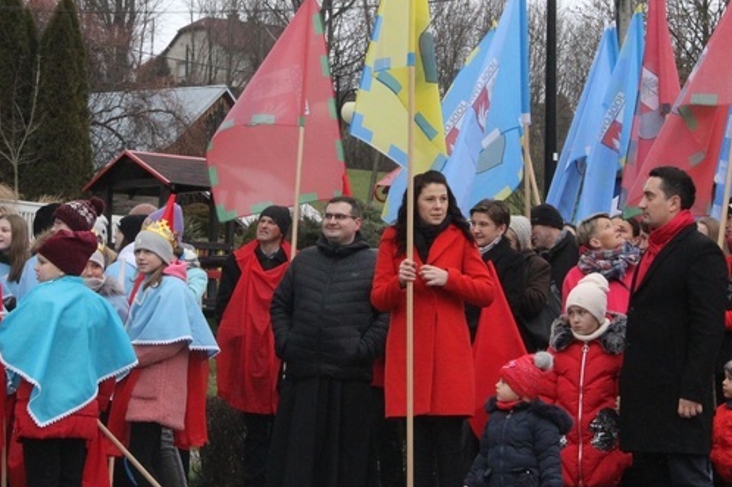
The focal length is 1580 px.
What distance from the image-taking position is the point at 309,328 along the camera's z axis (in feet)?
32.7

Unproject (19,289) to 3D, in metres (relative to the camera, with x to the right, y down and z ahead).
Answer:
(-2.17, 0.29, 9.90)

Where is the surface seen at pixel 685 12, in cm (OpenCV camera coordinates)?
(843, -609, 4190)

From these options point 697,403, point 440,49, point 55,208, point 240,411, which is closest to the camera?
point 697,403

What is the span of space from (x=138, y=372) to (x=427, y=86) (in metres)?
2.36

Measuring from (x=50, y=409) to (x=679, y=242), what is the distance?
319 centimetres

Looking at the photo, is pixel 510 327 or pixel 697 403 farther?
pixel 510 327

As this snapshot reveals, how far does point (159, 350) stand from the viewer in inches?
353

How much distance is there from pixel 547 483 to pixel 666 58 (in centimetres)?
561

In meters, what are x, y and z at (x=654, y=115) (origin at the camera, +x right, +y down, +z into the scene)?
(2.18, -0.96, 11.97)

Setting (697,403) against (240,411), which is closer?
(697,403)

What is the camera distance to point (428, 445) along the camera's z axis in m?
8.54

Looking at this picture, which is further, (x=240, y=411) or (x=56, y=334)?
(x=240, y=411)

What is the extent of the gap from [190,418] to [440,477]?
1712mm

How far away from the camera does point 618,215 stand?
34.5ft

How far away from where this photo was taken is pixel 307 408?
9.96 meters

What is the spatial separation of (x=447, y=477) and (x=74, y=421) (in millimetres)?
1997

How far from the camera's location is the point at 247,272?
11.2m

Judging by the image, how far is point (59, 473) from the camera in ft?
25.9

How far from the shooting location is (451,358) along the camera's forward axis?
8.44 m

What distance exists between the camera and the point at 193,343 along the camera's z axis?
363 inches

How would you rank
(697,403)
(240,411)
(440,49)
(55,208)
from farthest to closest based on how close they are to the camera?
(440,49)
(240,411)
(55,208)
(697,403)

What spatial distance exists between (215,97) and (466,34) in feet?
28.2
